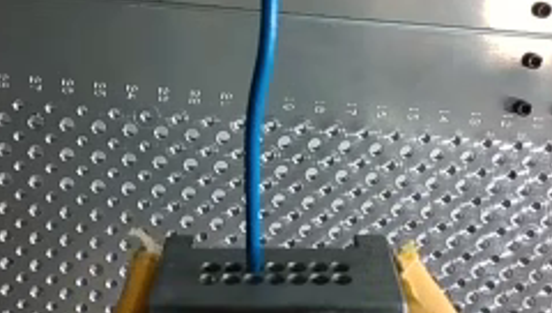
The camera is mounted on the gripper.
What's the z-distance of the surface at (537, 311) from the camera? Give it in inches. 19.2 in
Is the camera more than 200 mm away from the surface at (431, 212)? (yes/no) Yes
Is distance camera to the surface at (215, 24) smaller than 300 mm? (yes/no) No
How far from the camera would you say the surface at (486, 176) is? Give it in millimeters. 458 mm
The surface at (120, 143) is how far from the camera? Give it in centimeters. 44.6 cm
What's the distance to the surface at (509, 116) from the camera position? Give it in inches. 17.6 in
